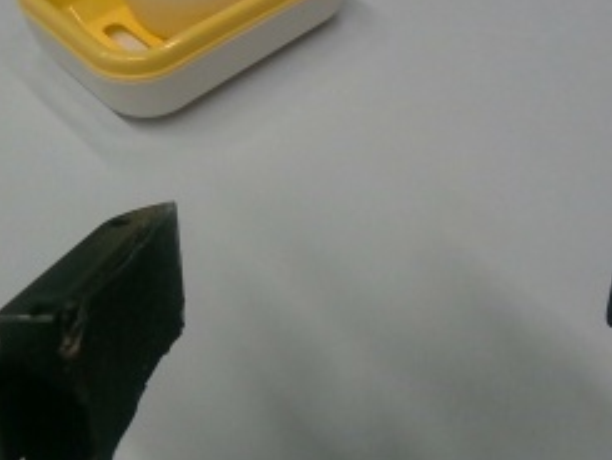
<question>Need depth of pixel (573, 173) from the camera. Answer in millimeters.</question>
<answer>220 millimeters.</answer>
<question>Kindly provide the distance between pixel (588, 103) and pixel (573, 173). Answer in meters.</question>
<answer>0.047 meters.</answer>
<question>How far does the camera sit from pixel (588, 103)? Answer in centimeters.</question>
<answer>24.4 centimeters.</answer>
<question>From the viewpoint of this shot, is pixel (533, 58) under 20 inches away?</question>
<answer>Yes.</answer>
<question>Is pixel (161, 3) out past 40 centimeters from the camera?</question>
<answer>No.</answer>
